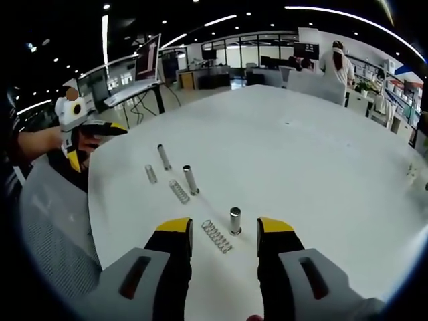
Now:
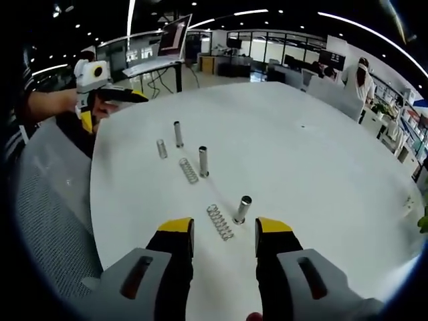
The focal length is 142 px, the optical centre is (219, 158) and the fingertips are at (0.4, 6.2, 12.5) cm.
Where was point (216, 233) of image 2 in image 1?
[214, 247]
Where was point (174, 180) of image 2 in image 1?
[166, 202]
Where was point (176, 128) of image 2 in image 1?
[161, 151]
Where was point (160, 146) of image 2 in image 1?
[149, 172]
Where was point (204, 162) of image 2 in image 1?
[191, 180]
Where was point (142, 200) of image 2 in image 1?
[140, 226]
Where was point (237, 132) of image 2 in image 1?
[221, 143]
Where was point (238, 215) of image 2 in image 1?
[233, 227]
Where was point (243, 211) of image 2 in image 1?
[236, 222]
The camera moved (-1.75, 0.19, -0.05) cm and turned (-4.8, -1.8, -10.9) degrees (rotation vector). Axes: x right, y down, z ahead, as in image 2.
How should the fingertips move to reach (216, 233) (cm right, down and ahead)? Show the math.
Same point in image 1: (214, 247)
Lens distortion: too large to triangulate
Estimated depth ≈ 16.5 cm
Right of the camera ≈ -0.5 cm
Down from the camera ≈ 9.8 cm
From the fingertips = (right, down, depth) - fingertips = (-0.5, 9.8, 16.5) - (0.4, 6.2, 12.5) = (-0.9, 3.6, 4.0) cm
Between the fingers? no
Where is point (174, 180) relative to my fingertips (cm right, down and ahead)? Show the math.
Same point in image 1: (166, 202)
Lens distortion: small
Corrected for the turn = (166, 202) rotated by (4.8, 1.8, 10.9) degrees = (166, 179)
Disparity in x = 166 - 174 = -8 px, too small to triangulate
Estimated depth ≈ 22.7 cm
Right of the camera ≈ -7.6 cm
Down from the camera ≈ 3.6 cm
From the fingertips = (right, down, depth) - fingertips = (-7.6, 3.6, 22.7) - (0.4, 6.2, 12.5) = (-8.0, -2.6, 10.2) cm
Between the fingers? no
